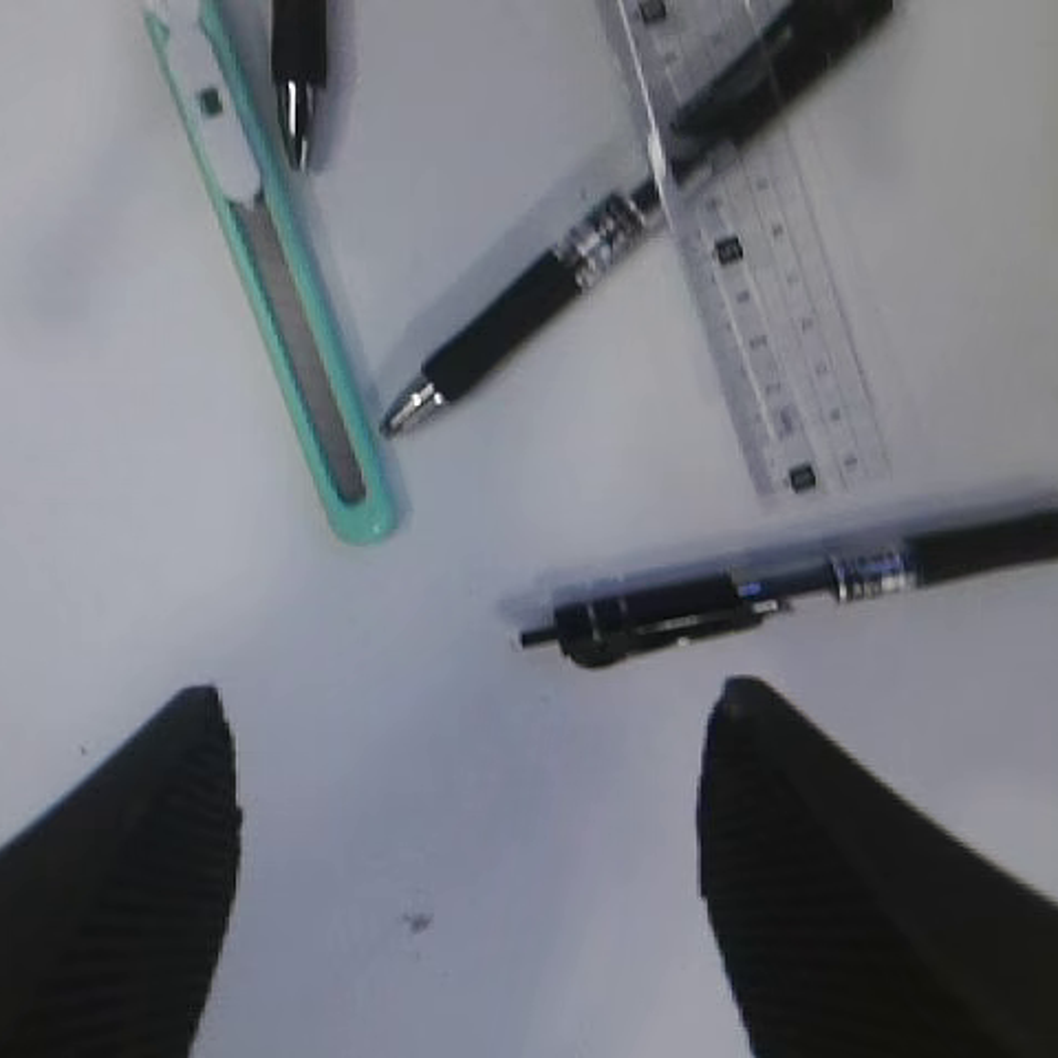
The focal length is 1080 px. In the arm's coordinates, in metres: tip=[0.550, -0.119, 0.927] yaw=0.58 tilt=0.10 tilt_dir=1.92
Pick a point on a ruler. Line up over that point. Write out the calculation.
Ruler: pixel (761, 252)
Spot straight below the gripper: (439, 415)
Gap right in the image ≈ 0.069 m
Gap up in the image ≈ 0.036 m
Image right, in the arm's axes = (cos(yaw), sin(yaw)) = (cos(0.58), sin(0.58)) = (0.836, 0.548)
Image up, in the arm's axes = (-sin(yaw), cos(yaw)) = (-0.548, 0.836)
Move = gap right × image right + gap up × image up = 0.069 × (0.836, 0.548) + 0.036 × (-0.548, 0.836) = (0.038, 0.068) m
New position = tip + move = (0.550, -0.119) + (0.038, 0.068) = (0.588, -0.051) m
Length of the move = √(0.038² + 0.068²) = 0.078 m
Already lined up (within 0.02 m)? 0.078 ≥ 0.02, so no
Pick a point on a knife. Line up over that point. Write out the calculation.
Knife: pixel (276, 289)
Spot straight below the gripper: (439, 415)
Gap right in the image ≈ -0.035 m
Gap up in the image ≈ 0.028 m
Image right, in the arm's axes = (cos(yaw), sin(yaw)) = (cos(0.58), sin(0.58)) = (0.836, 0.548)
Image up, in the arm's axes = (-sin(yaw), cos(yaw)) = (-0.548, 0.836)
Move = gap right × image right + gap up × image up = -0.035 × (0.836, 0.548) + 0.028 × (-0.548, 0.836) = (-0.045, 0.004) m
New position = tip + move = (0.550, -0.119) + (-0.045, 0.004) = (0.505, -0.115) m
Length of the move = √((-0.045)² + 0.004²) = 0.045 m
Already lined up (within 0.02 m)? 0.045 ≥ 0.02, so no
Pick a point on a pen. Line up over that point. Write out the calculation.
Pen: pixel (823, 578)
Spot straight below the gripper: (439, 415)
Gap right in the image ≈ 0.089 m
Gap up in the image ≈ -0.038 m
Image right, in the arm's axes = (cos(yaw), sin(yaw)) = (cos(0.58), sin(0.58)) = (0.836, 0.548)
Image up, in the arm's axes = (-sin(yaw), cos(yaw)) = (-0.548, 0.836)
Move = gap right × image right + gap up × image up = 0.089 × (0.836, 0.548) + (-0.038) × (-0.548, 0.836) = (0.095, 0.017) m
New position = tip + move = (0.550, -0.119) + (0.095, 0.017) = (0.645, -0.102) m
Length of the move = √(0.095² + 0.017²) = 0.097 m
Already lined up (within 0.02 m)? 0.097 ≥ 0.02, so no
